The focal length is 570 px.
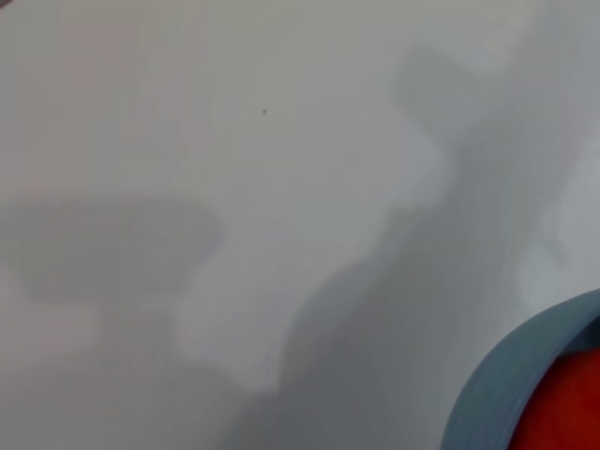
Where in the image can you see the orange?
(566, 409)

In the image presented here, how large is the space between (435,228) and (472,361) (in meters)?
0.070

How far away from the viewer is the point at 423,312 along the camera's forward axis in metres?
0.285

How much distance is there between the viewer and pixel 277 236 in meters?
0.286

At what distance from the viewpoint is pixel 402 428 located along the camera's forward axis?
0.264 meters

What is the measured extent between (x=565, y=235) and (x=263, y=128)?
0.571 feet

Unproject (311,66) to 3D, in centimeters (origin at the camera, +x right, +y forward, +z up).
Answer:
(1.0, 32.5, 9.2)

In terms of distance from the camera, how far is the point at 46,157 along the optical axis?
11.05 inches

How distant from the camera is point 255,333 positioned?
0.268 meters

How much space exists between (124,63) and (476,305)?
0.732 feet

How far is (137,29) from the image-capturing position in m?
0.315

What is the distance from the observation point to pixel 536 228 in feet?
1.025

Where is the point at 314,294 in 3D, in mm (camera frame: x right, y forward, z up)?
(10, 279, -33)

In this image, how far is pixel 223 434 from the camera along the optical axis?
0.251 metres

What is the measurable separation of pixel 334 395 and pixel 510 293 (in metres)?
0.107
